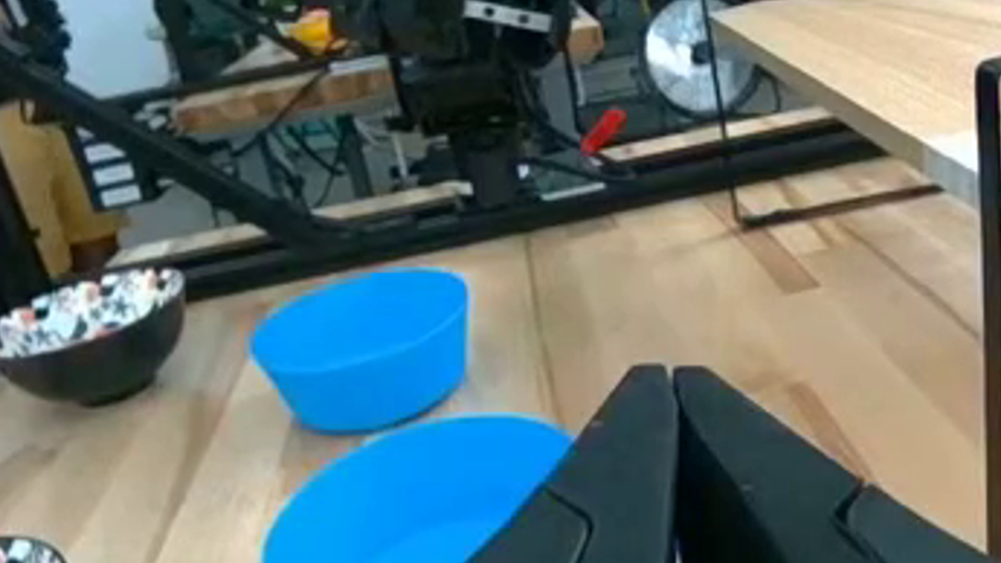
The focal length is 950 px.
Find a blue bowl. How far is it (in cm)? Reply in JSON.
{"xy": [387, 320], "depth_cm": 56.1}
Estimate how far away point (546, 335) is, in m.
0.56
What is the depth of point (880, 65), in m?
0.41
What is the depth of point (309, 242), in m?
0.71
